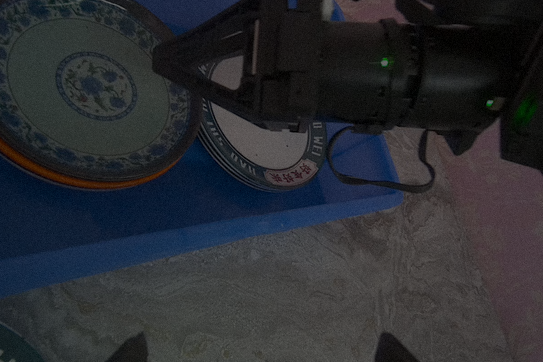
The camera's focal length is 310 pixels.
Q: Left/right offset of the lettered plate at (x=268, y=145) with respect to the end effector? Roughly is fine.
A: 11 millimetres to the right.
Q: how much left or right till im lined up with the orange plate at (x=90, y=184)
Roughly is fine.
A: 106 millimetres to the left.
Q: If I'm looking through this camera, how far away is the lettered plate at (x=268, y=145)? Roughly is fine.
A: 331 millimetres.
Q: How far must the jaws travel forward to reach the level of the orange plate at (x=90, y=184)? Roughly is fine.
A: 110 millimetres.
